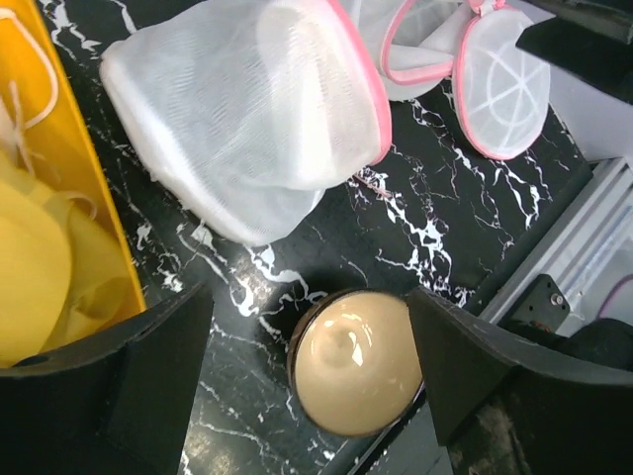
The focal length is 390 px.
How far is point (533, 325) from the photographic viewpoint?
0.463 metres

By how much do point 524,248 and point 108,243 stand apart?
1.522 ft

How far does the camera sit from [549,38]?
252mm

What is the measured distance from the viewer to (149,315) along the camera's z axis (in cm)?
10.8

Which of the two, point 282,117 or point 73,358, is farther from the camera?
point 282,117

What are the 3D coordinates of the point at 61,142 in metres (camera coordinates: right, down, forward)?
(-0.199, -0.076, 0.297)

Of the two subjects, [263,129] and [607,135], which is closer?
[263,129]

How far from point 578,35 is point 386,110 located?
130mm

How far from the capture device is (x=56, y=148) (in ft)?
0.976

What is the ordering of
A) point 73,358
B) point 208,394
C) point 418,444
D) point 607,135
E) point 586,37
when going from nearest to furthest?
1. point 73,358
2. point 586,37
3. point 208,394
4. point 418,444
5. point 607,135

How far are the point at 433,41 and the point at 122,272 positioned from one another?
36.0 centimetres

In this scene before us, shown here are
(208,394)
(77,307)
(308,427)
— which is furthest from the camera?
(308,427)

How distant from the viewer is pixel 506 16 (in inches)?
15.96

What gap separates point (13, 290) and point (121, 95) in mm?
157

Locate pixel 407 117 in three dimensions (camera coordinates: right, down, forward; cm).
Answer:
(9.6, -13.3, 41.2)

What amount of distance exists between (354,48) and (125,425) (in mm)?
217

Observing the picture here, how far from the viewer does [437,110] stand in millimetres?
425

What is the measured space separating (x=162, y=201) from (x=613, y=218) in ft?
1.904

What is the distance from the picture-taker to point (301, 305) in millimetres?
377

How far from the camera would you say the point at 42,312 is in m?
0.267

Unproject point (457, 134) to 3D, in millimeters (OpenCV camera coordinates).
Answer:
(158, -121, 436)

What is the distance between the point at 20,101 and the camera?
0.289 m
